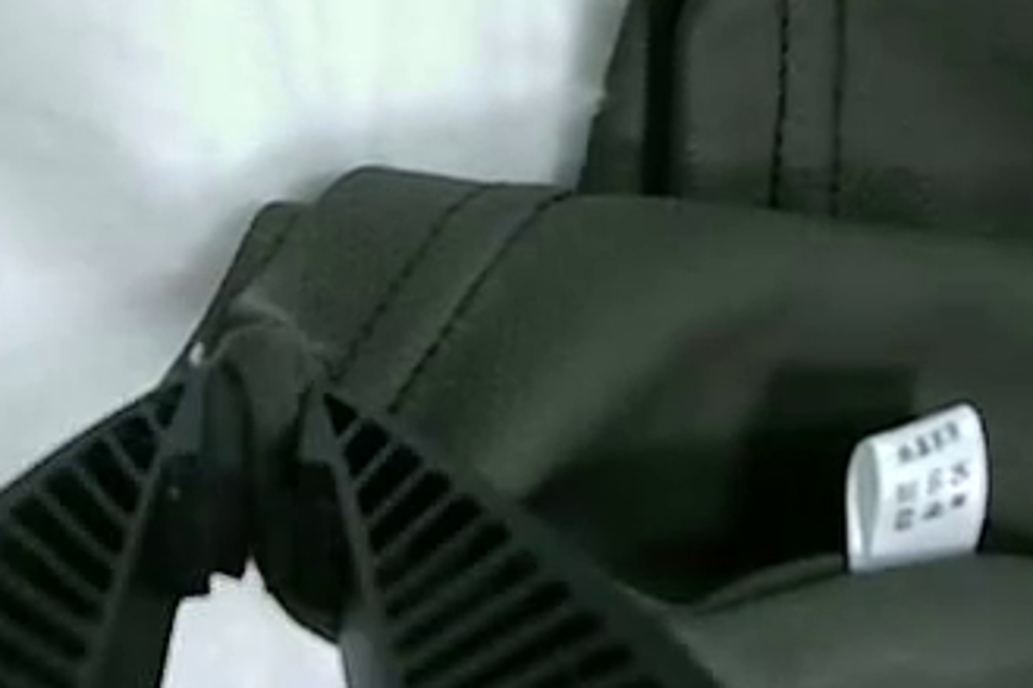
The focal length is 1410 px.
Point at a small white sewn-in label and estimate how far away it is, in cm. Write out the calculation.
Pixel: (918, 488)
Edges: (846, 499), (988, 475)
Span in the image = sqrt((988 - 846)**2 + (499 - 475)**2) = 144 px
Actual span ~ 1.5 cm
Depth = focal length * actual span / span in the image = 1410 * 1.5 / 144 = 14.7 cm
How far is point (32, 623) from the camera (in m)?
0.10
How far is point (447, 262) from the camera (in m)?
0.14
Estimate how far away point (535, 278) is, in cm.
14.3
